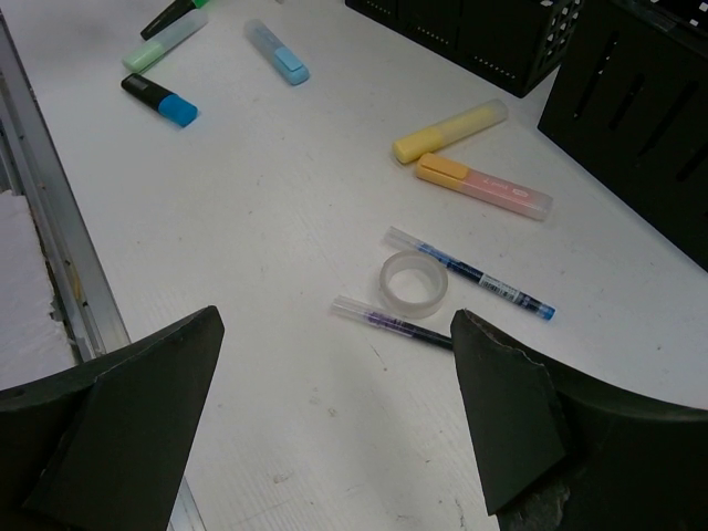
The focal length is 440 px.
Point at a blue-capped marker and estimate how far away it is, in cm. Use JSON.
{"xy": [261, 38], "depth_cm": 48.3}
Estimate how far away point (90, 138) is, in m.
0.45
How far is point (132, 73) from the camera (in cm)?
47.6
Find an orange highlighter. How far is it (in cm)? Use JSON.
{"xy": [438, 170], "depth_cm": 37.2}
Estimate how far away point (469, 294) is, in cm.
33.4
